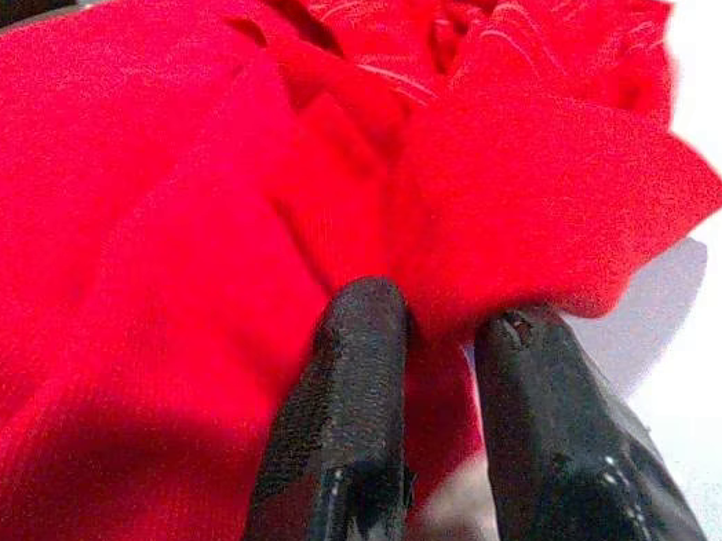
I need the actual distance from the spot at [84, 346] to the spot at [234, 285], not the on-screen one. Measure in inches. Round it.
about 1 inch
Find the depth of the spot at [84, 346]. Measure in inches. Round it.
about 3 inches
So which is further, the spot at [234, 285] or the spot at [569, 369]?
the spot at [234, 285]
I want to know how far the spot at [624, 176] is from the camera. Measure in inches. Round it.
about 4 inches
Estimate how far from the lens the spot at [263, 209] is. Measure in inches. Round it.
about 5 inches
